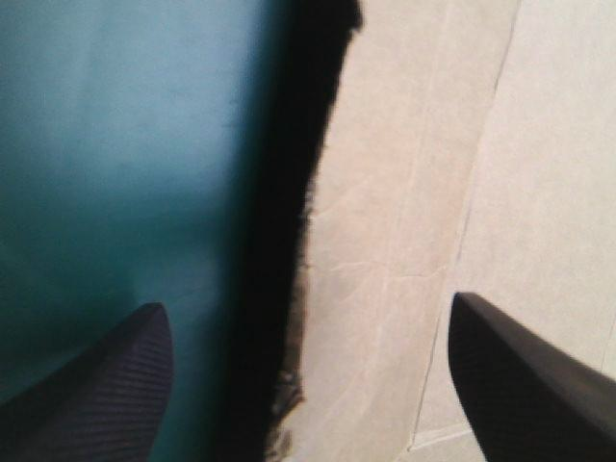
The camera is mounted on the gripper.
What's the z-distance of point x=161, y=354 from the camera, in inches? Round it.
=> 4
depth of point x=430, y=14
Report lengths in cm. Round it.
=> 17
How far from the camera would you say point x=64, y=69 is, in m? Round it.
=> 0.11
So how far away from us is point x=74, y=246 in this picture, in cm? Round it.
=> 12
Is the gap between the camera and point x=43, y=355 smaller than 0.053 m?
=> no
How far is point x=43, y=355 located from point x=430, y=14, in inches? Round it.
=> 6
